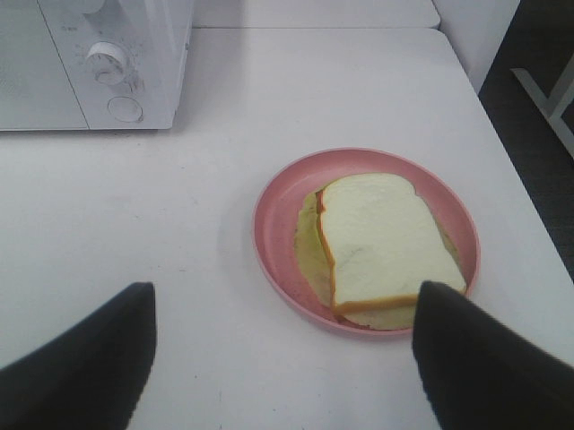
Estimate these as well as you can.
**How far left or right of the fingertips is the sandwich at (381, 246)? A rough figure will do.**
My estimate is 9 cm right.

**Range to the sandwich at (381, 246)? A rough figure will do.**
Depth: 38 cm.

**Is the pink plate at (279, 224) inside 70 cm of the manipulator's finger tips?**
Yes.

